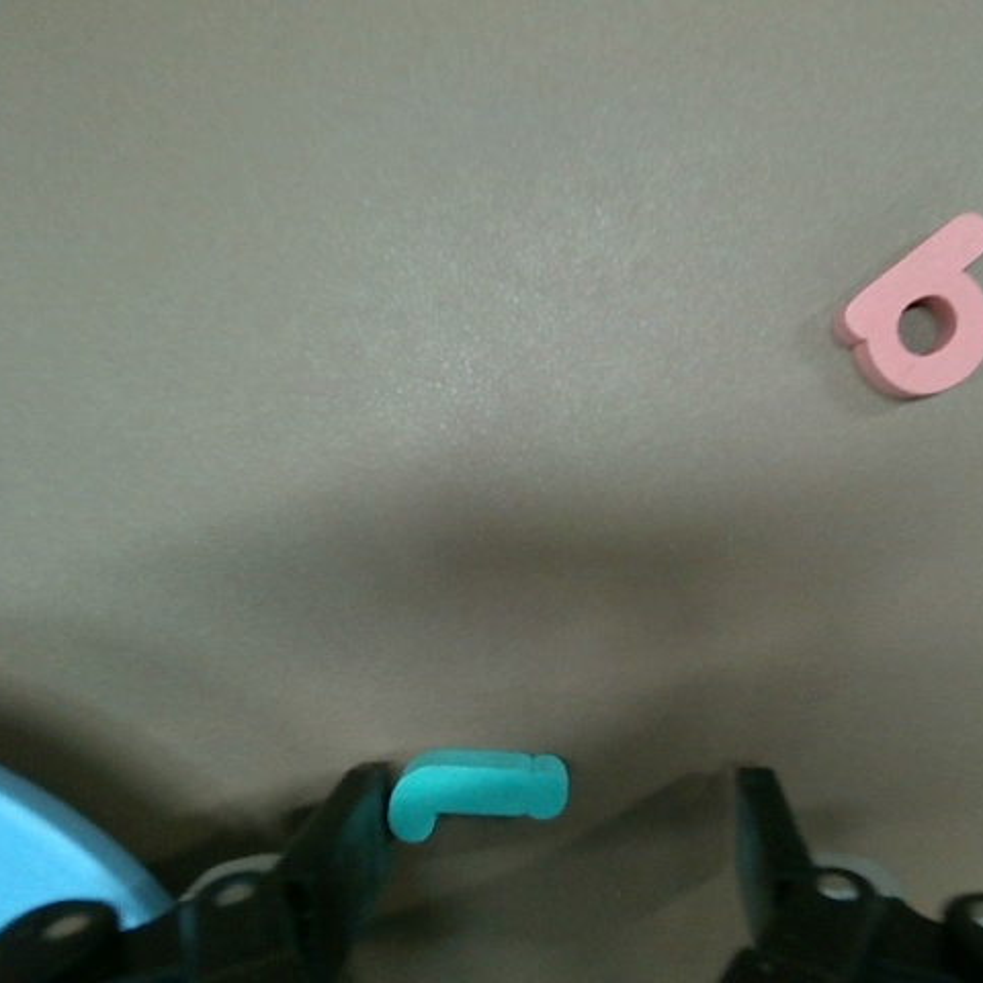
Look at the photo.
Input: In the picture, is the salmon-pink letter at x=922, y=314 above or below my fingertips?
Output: Above
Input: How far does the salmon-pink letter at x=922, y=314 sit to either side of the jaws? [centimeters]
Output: 7.0 cm right
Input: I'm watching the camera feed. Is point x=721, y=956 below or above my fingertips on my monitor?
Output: Below
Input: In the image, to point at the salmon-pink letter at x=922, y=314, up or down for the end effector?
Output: Up
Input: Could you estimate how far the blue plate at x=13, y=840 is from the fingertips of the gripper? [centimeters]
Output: Approx. 9.5 cm
